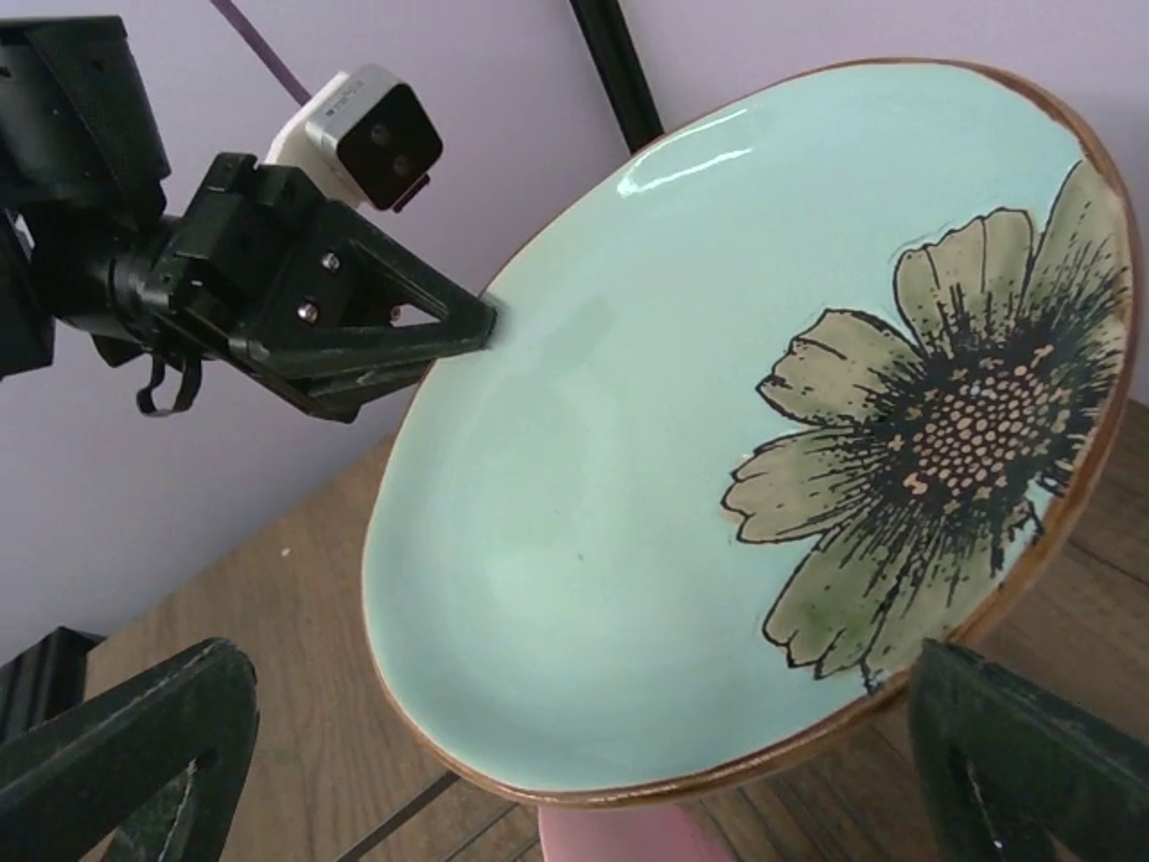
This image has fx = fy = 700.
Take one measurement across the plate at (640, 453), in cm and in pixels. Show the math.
Physical size ~ 18.0 cm
Edge pixels: (400, 713), (1108, 158)
Apparent size = sqrt((1108 - 400)**2 + (713 - 158)**2) = 900 px
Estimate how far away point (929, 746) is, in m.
0.089
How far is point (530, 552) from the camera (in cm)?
19.6
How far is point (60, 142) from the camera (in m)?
0.250
